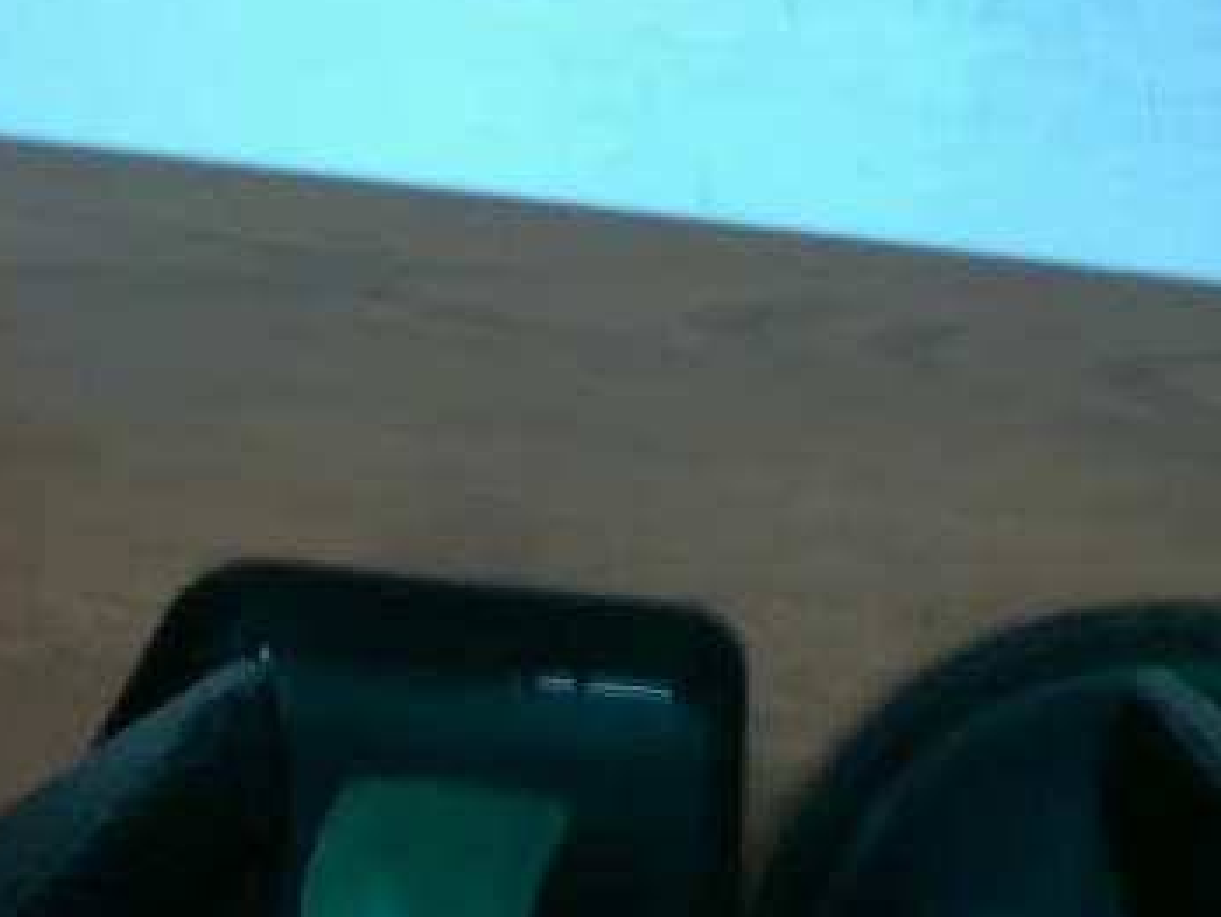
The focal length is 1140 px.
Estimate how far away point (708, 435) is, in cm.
51.5
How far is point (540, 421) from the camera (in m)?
0.51
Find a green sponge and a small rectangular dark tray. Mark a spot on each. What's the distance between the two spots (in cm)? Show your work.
Green sponge: pixel (428, 869), depth ≈ 30.7 cm
Small rectangular dark tray: pixel (617, 638), depth ≈ 38.4 cm
Offset in the image plane ≈ 6.2 cm
Depth offset = 38.4 - 30.7 = 7.7 cm
Total distance = √(offset in the image plane² + depth offset²) = √(6.2² + 7.7²) = 9.9 cm
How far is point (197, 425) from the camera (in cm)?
49.3
